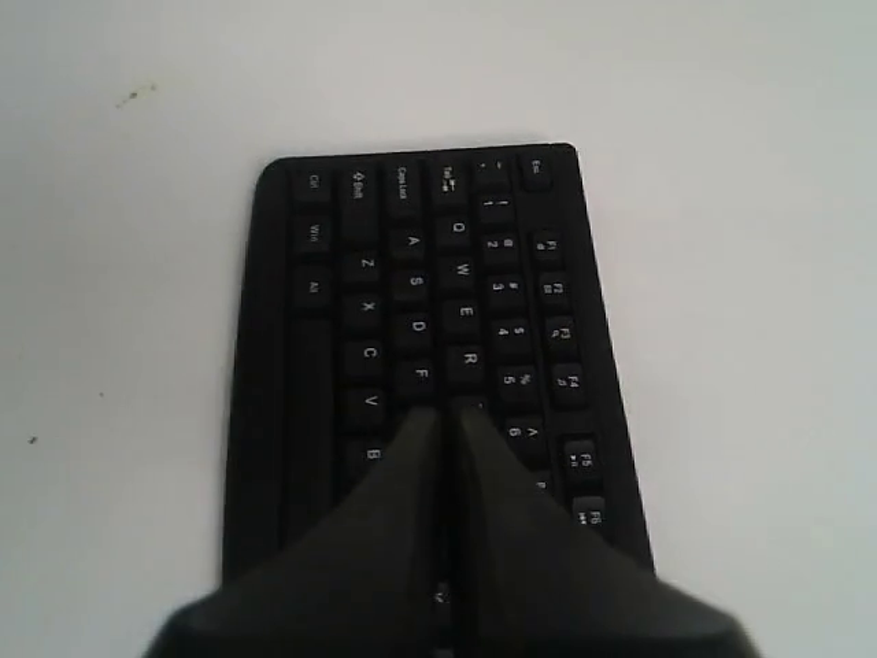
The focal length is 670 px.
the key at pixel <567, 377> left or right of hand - Right
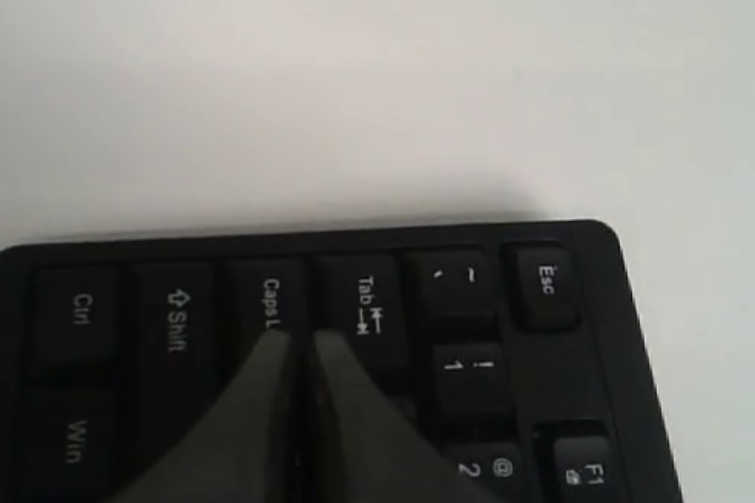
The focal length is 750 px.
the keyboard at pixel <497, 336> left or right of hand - Right
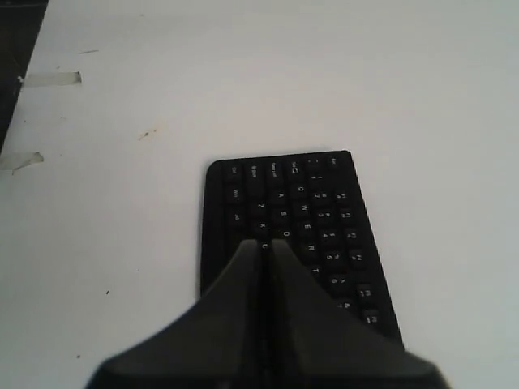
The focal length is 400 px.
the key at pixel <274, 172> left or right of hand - Right
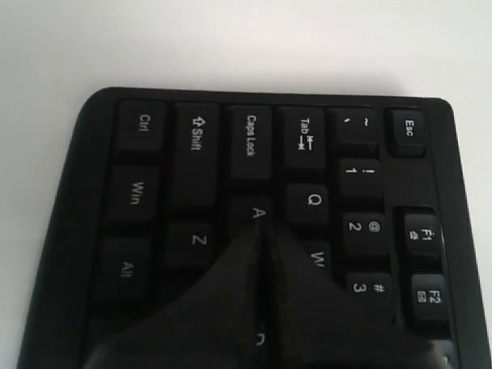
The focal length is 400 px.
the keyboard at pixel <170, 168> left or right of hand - Left
